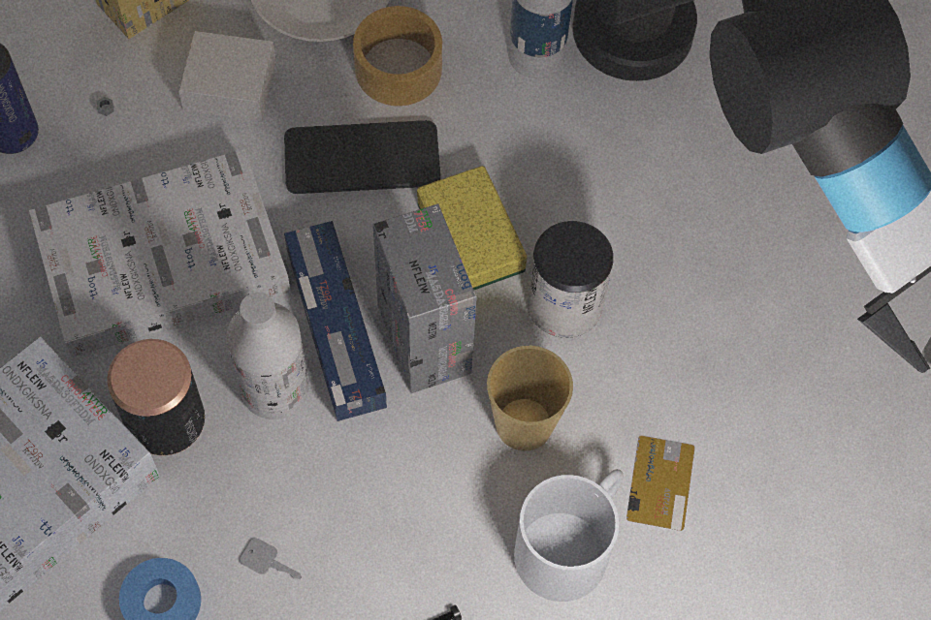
From the look of it, the phone at (361, 157) is 5.5 feet from the camera.
The straight-line distance between the card at (660, 482) and the box at (336, 321) is 1.1 feet.
The estimated distance from the phone at (361, 157) to pixel (493, 259) is 0.6 feet.
